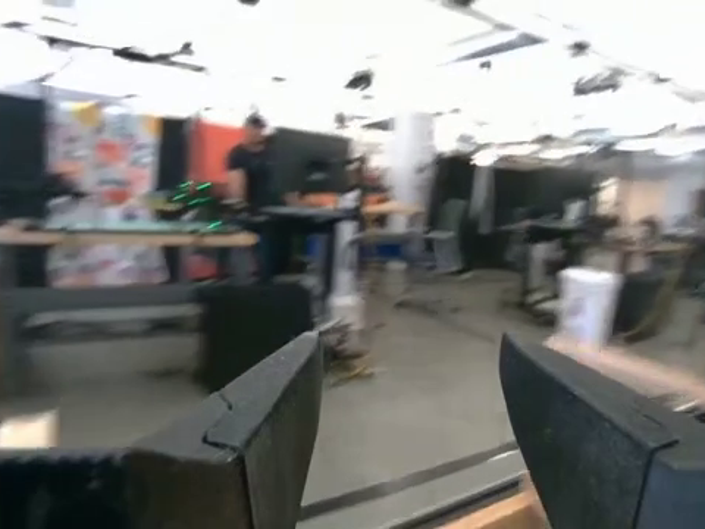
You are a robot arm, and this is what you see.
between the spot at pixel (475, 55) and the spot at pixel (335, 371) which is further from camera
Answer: spot at pixel (475, 55)
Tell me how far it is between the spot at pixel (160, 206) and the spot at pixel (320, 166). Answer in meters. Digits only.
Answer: 1.09
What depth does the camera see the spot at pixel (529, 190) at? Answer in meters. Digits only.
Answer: 4.92
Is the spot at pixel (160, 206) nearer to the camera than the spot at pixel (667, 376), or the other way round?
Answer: spot at pixel (667, 376)
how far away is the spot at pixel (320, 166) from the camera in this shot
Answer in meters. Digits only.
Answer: 3.36
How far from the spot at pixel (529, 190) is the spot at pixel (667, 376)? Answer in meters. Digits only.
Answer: 4.95
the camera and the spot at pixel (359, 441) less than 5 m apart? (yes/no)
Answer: yes
